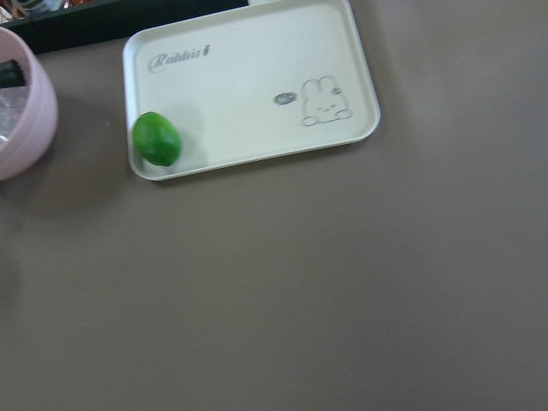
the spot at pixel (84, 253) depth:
48.4cm
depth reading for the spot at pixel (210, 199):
47.9cm
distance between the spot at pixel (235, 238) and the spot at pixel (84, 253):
18.8cm
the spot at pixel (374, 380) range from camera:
40.2cm
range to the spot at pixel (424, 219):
43.7cm
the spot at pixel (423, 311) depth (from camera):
41.2cm
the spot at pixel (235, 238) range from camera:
46.2cm
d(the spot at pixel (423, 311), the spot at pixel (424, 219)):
9.8cm
